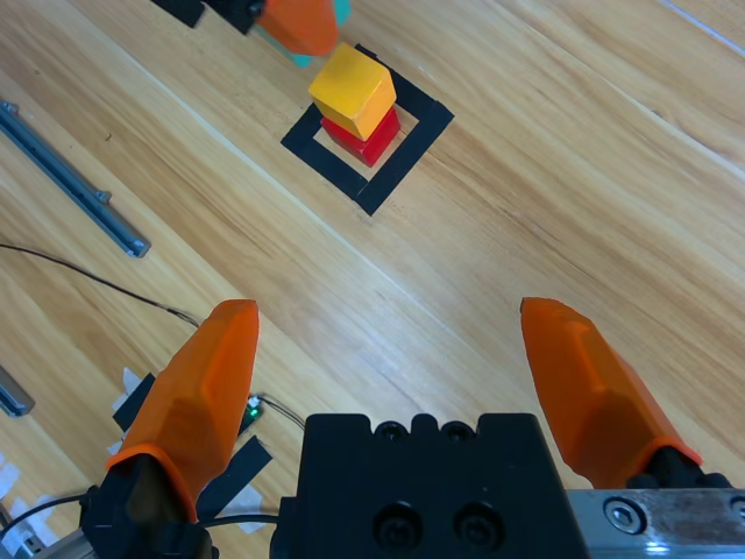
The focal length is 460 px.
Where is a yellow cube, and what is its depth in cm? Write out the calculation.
Pixel: (353, 92)
Edge pixels: (322, 70), (387, 113)
Size in the image = √((387 - 322)² + (113 - 70)²) = 78 px
Actual size ≈ 5.1 cm
Distance = focal length · actual size / size in the image = 460 · 5.1 / 78 = 30.1 cm
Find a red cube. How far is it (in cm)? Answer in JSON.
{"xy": [368, 151], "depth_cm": 34.4}
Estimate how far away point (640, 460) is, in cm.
9.1
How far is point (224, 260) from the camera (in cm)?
39.0
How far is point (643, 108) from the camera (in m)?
0.331
